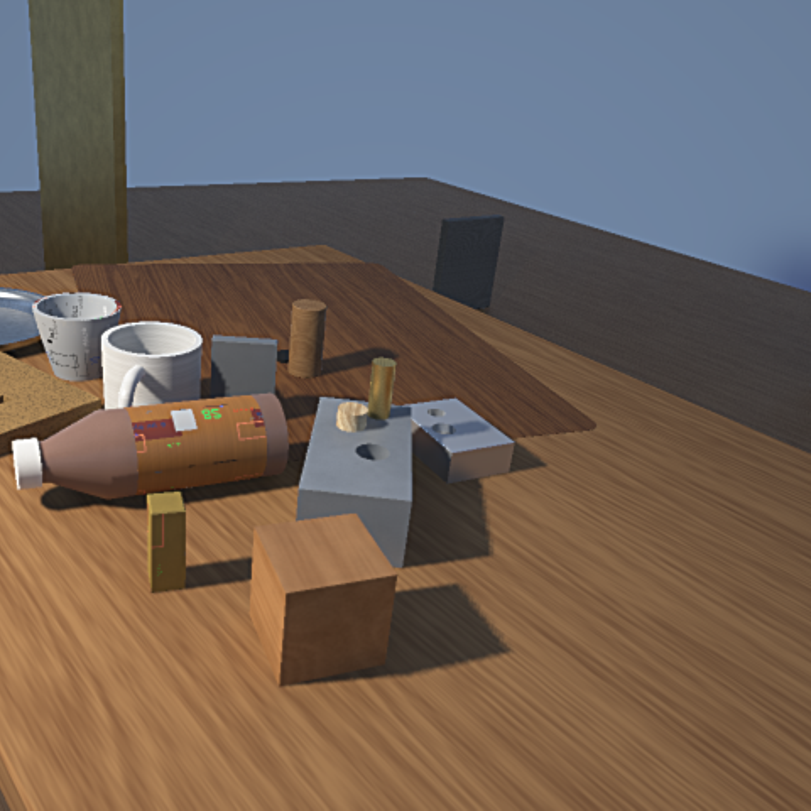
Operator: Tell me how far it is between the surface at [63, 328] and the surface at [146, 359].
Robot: 11 cm
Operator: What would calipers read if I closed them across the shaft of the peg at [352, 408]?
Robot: 2 cm
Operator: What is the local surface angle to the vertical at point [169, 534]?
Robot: 0°
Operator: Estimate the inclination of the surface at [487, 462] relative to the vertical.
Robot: 0°
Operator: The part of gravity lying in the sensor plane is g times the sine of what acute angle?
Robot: 66°
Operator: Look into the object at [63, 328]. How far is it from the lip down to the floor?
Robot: 6 cm
